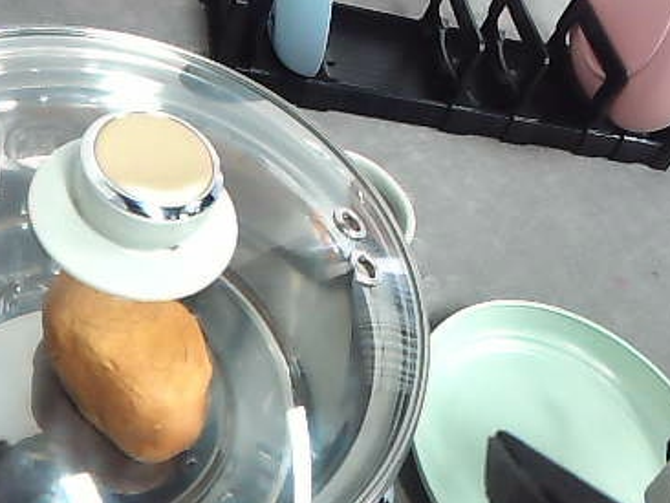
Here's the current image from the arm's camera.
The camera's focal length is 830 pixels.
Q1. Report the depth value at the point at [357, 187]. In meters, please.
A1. around 0.368 meters

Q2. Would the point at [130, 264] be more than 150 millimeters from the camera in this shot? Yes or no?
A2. yes

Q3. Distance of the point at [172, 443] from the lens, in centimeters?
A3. around 33.3 centimeters

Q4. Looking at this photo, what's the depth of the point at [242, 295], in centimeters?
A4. around 41.9 centimeters

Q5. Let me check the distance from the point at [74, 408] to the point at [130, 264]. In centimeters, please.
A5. around 14.5 centimeters

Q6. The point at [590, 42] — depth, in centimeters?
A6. around 69.3 centimeters

